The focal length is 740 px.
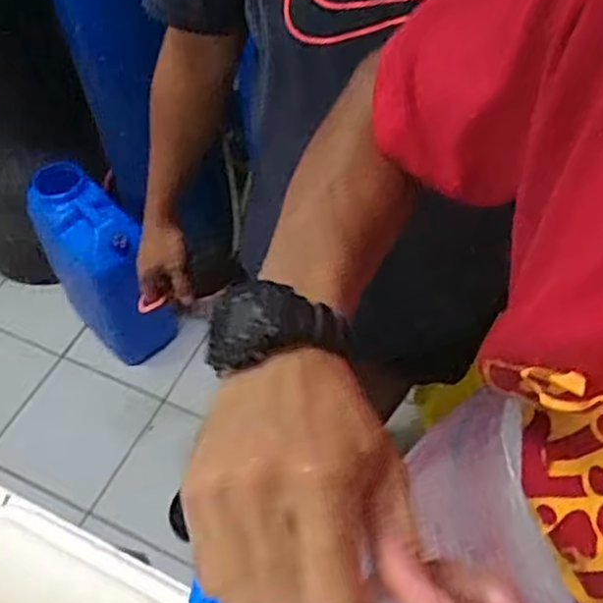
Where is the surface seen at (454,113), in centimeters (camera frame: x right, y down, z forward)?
(8.0, -9.9, 38.4)

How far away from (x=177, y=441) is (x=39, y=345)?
0.46m

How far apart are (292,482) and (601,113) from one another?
193 mm

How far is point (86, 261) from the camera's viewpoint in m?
1.62

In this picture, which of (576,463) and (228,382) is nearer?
(228,382)

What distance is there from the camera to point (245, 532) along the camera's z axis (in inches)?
10.82

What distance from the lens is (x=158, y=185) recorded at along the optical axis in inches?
40.17

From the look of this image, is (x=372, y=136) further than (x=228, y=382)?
Yes

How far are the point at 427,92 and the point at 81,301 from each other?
144.4cm

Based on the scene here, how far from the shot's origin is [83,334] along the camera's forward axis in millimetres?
1917

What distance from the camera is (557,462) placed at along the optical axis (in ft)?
1.35

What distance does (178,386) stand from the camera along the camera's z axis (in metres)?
1.83

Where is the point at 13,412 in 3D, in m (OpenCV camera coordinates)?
(-0.722, 0.279, 1.831)

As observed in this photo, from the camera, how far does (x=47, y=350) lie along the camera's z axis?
6.262ft

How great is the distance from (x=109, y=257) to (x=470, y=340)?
2.849ft

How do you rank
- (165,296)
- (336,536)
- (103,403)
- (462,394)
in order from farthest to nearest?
(103,403), (462,394), (165,296), (336,536)

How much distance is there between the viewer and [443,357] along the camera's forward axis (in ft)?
3.48

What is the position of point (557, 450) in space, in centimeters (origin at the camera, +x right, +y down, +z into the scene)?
(14.1, 8.2, 41.4)

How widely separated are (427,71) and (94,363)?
1578 mm

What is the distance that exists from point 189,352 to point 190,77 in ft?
3.42

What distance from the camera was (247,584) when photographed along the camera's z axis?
27.5 cm

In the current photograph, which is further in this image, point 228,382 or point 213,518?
point 228,382

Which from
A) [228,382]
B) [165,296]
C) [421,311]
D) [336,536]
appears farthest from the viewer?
[165,296]
